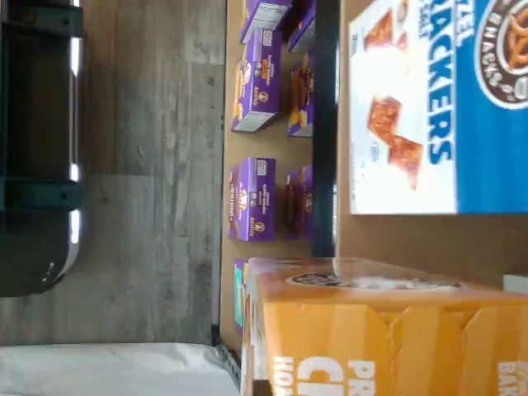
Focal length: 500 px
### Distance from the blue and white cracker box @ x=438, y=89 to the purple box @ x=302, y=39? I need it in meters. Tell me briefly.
Straight line: 0.760 m.

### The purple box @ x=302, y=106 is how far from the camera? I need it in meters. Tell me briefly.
Maybe 0.942 m.

